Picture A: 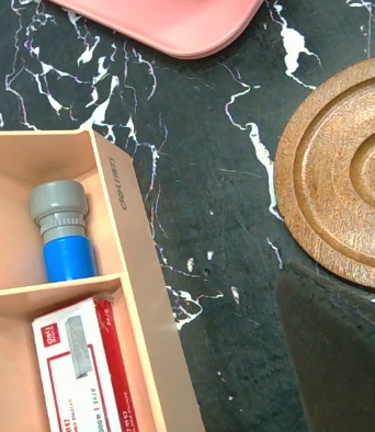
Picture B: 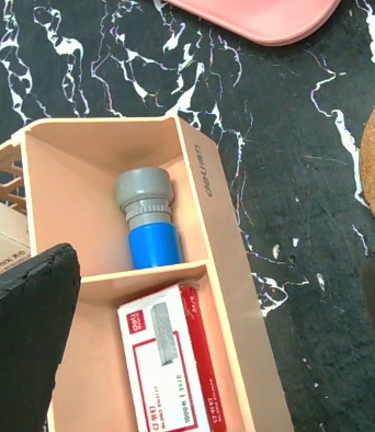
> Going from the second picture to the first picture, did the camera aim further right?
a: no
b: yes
b
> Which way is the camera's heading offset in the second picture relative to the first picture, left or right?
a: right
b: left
b
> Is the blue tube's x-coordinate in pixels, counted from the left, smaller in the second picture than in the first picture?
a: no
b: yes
a
